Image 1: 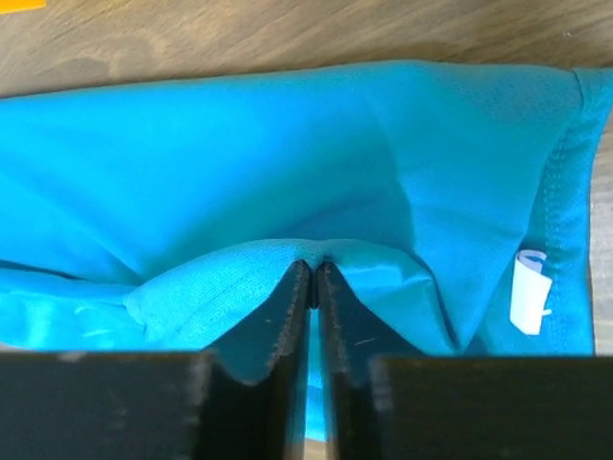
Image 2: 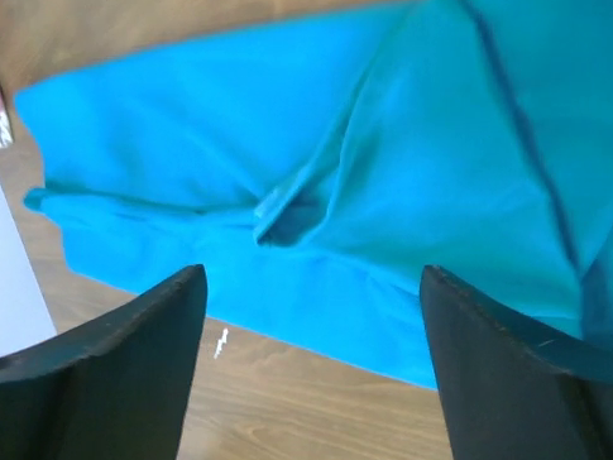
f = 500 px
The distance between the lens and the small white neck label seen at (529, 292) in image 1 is 6.4 in.
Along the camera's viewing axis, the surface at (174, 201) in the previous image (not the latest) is 9.9 in out.
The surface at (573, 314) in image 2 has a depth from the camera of 7.9 in.
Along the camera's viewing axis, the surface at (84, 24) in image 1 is 8.9 in out.
